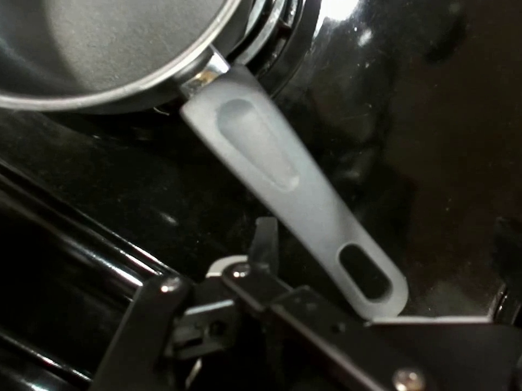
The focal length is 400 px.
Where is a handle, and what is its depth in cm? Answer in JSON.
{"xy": [231, 114], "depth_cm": 19.5}
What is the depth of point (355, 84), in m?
0.290
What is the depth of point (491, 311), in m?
0.324
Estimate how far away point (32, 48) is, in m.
0.244
